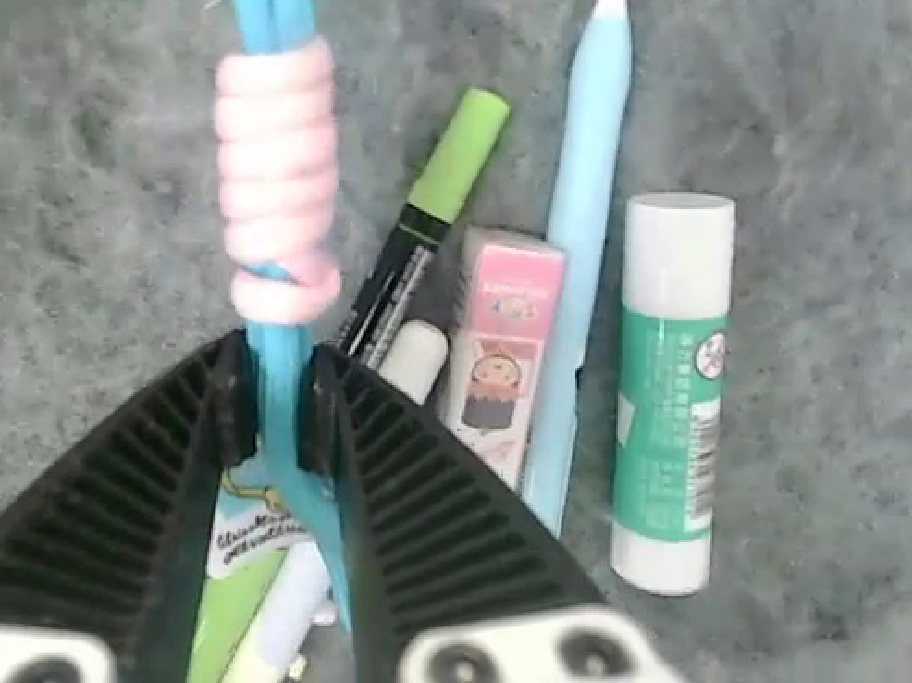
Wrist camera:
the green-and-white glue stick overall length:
82 millimetres.
